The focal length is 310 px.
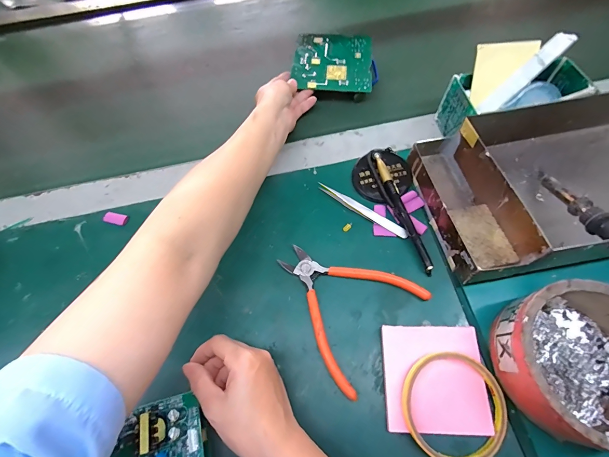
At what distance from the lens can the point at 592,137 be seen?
0.376 meters

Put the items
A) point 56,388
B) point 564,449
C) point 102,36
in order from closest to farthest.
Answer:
point 56,388, point 564,449, point 102,36

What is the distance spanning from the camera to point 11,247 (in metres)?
0.359

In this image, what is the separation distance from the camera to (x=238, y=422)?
0.225 m

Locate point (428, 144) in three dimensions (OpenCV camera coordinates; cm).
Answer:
(14.4, -9.7, 36.1)

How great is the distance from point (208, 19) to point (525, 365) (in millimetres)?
662

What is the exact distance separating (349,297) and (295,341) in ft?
0.227

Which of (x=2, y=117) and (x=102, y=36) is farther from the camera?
(x=102, y=36)

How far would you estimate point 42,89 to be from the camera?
0.479 meters

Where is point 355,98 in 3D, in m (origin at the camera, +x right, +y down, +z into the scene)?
(0.072, -0.184, 0.441)

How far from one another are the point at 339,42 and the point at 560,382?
496 millimetres

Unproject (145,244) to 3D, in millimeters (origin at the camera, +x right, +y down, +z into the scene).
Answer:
(-121, 12, 236)

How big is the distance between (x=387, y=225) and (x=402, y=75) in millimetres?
275

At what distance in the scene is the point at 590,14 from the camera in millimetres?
542

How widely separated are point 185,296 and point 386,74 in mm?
435

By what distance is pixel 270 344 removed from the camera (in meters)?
0.301

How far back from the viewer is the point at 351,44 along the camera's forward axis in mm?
472

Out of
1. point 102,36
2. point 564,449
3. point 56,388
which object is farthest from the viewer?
point 102,36

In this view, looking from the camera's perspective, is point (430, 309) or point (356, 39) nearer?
point (430, 309)

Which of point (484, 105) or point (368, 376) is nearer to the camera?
point (368, 376)

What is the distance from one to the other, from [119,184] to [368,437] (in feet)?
1.286

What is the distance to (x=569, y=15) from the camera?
0.543 m

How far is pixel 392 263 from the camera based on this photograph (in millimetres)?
336
